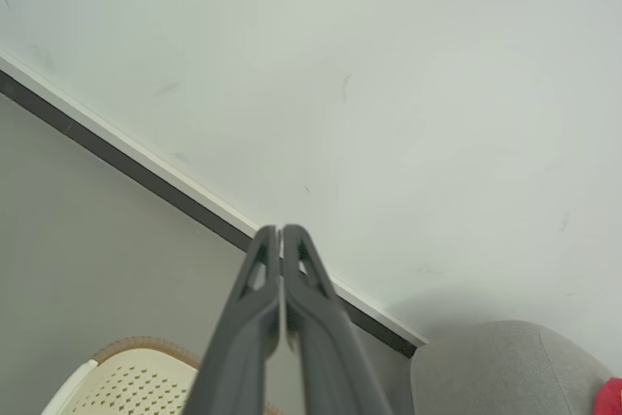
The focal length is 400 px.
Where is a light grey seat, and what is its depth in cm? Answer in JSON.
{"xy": [507, 381], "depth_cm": 56.1}
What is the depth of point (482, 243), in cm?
70.0
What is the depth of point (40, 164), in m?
0.628
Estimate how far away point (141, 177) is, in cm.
72.2
